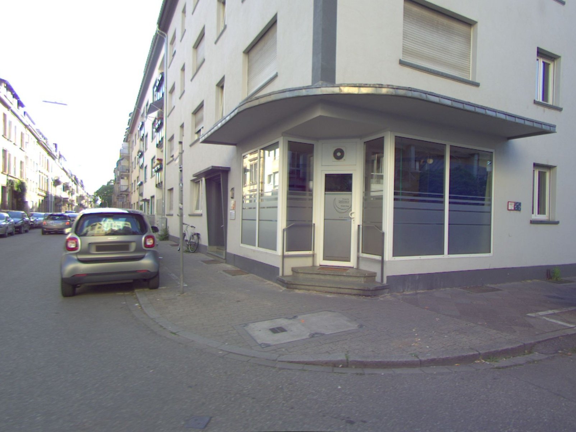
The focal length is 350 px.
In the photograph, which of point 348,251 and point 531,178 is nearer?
point 348,251

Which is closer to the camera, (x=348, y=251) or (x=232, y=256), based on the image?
(x=348, y=251)

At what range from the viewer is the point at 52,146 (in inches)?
2740

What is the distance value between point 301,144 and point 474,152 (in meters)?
4.27

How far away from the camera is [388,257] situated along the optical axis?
6.80m

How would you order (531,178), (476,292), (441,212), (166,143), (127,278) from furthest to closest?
(166,143)
(531,178)
(441,212)
(476,292)
(127,278)

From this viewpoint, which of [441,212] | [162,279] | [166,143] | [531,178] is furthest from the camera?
[166,143]

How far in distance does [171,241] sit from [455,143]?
14150 mm

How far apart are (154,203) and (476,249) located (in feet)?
73.6

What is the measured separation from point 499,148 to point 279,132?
17.2 ft

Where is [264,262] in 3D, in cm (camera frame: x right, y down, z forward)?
(-53, 100, 800)

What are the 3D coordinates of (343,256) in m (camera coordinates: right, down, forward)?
(1.21, 0.85, 7.66)

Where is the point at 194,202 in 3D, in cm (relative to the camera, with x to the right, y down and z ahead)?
(-405, -54, 1549)

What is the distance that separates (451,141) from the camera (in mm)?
7493

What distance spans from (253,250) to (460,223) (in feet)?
15.8

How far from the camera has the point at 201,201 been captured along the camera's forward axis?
13.2 meters

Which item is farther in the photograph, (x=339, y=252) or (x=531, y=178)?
(x=531, y=178)

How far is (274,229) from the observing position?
749cm

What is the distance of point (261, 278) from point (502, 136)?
6.52 metres

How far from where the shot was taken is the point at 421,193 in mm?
7428

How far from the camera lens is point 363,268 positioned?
725 cm

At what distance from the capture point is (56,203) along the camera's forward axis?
76.8m

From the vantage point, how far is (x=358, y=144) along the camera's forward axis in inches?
297
